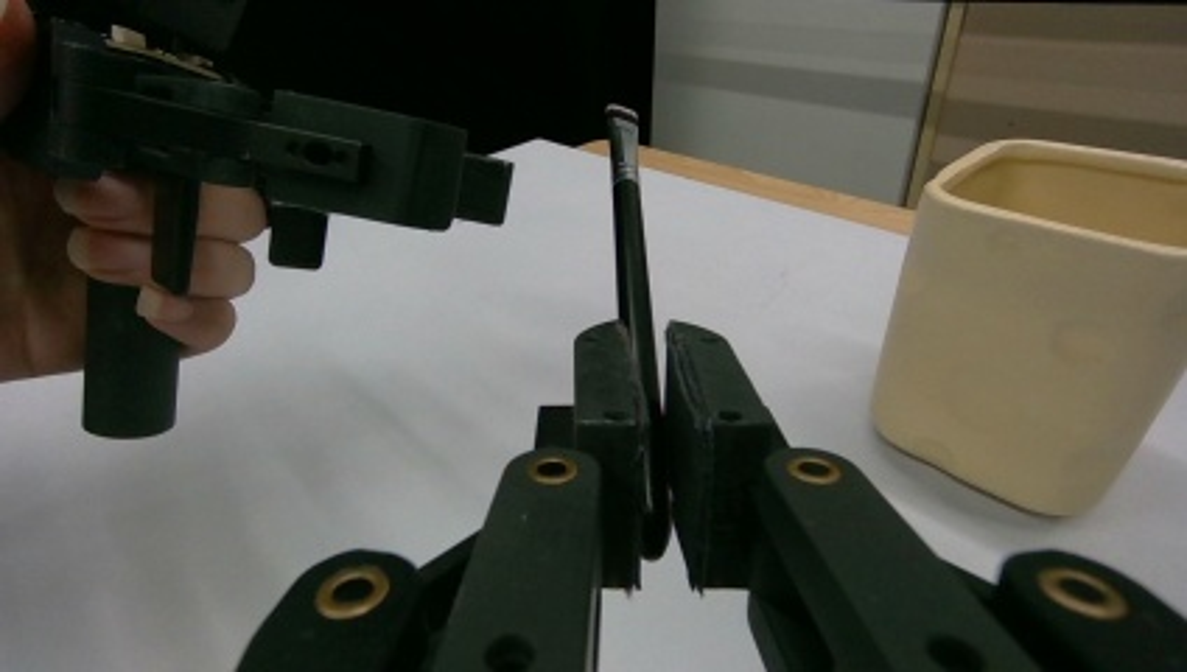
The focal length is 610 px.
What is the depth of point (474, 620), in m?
0.048
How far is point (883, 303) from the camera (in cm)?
34.3
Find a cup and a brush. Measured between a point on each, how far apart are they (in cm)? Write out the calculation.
Cup: pixel (1034, 337), depth ≈ 18.5 cm
Brush: pixel (636, 264), depth ≈ 11.4 cm
Offset in the image plane ≈ 12.8 cm
Depth offset = 18.5 - 11.4 = 7.1 cm
Straight-line distance = √(offset in the image plane² + depth offset²) = √(12.8² + 7.1²) = 14.6 cm
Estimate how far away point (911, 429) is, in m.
0.234
